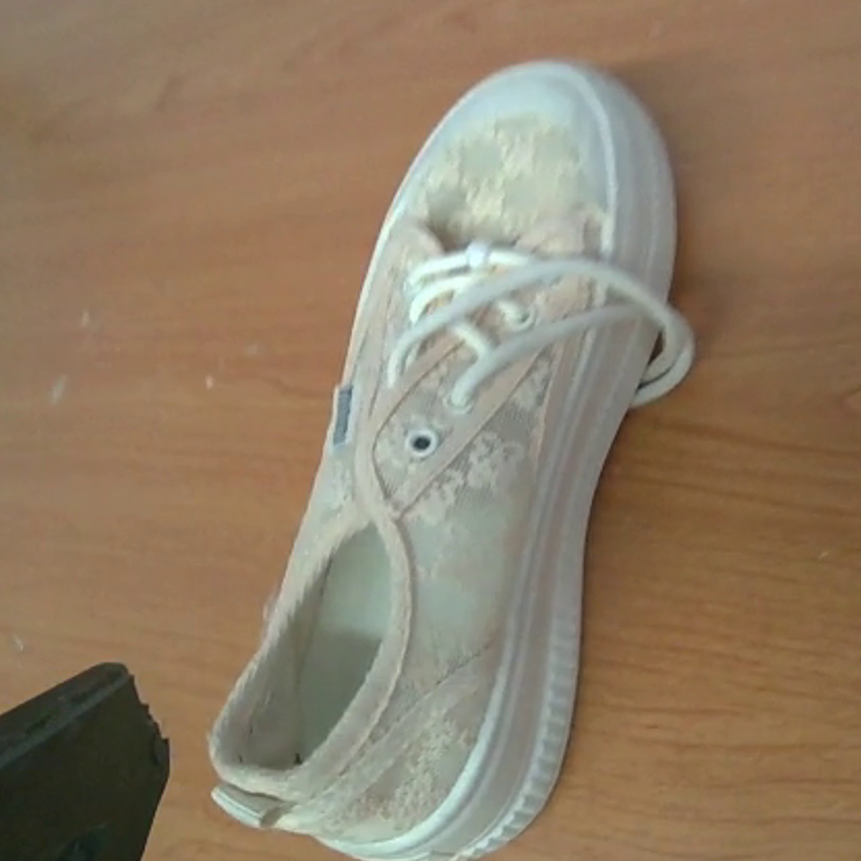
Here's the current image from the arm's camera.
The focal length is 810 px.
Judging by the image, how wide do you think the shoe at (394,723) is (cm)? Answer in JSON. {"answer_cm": 7.9}
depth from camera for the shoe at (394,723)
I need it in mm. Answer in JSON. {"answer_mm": 182}
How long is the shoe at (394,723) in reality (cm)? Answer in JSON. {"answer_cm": 23.2}
